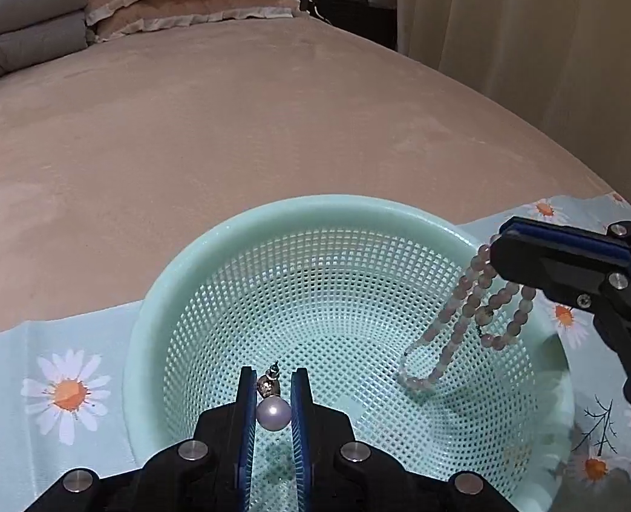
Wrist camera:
<question>depth check: the point at (398, 119) vs the pearl pendant at (273, 414), which is farther</question>
<answer>the point at (398, 119)</answer>
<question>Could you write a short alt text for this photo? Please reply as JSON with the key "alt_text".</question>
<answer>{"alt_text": "Robot grippers handling jewellery over a pale green mesh basket on a daisy-print cloth"}</answer>
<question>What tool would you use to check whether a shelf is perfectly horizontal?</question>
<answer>A spirit level</answer>
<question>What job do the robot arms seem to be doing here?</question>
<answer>Moving jewellery into or out of a basket</answer>
<question>The point at (141, 68) nearer to the lens than the point at (519, 68)?</question>
<answer>yes</answer>
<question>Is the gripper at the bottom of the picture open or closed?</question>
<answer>It is partly closed, with a narrow gap between its two fingers.</answer>
<question>Given 240 cm, is the point at (383, 28) nearer the camera than that?</question>
<answer>yes</answer>
